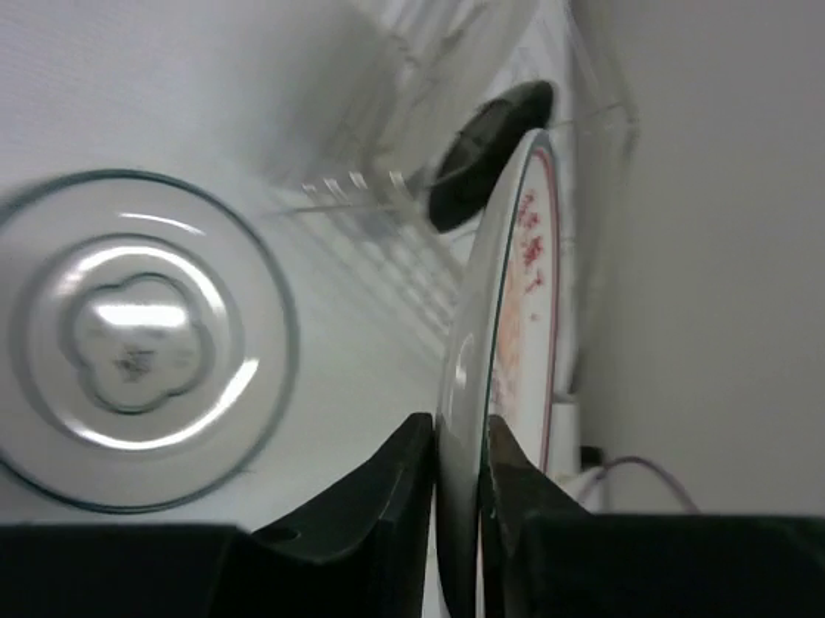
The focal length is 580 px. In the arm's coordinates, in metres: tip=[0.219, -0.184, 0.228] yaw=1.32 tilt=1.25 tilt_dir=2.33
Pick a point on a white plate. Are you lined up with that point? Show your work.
White plate: at (517, 320)
Going straight down, the gripper lands at: (57, 410)
Gap right in the image ~ 0.081 m
Gap up in the image ~ 0.036 m
Image right, in the arm's axes = (cos(yaw), sin(yaw)) = (cos(1.32), sin(1.32)) = (0.248, 0.969)
Image up, in the arm's axes = (-sin(yaw), cos(yaw)) = (-0.969, 0.248)
Move = gap right * image right + gap up * image up = 0.081 * (0.248, 0.969) + 0.036 * (-0.969, 0.248) = (-0.015, 0.087) m
Target = tip + move = (0.219, -0.184) + (-0.015, 0.087) = (0.204, -0.097) m
Distance to move = sqrt((-0.015)**2 + 0.087**2) = 0.088 m
Lined up (within 0.02 m)? 0.088 >= 0.02, so no
